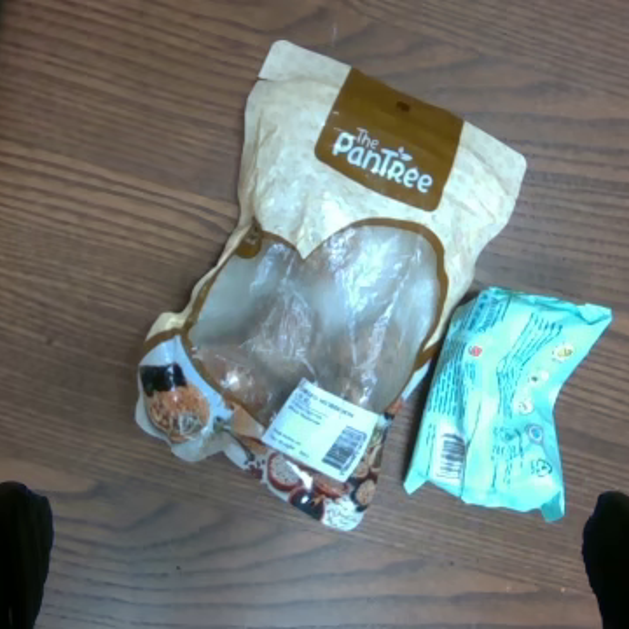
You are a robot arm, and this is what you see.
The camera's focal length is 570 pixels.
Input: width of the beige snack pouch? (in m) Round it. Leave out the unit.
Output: 0.12
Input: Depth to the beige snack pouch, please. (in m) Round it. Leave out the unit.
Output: 0.27
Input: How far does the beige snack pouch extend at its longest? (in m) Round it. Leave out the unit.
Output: 0.21
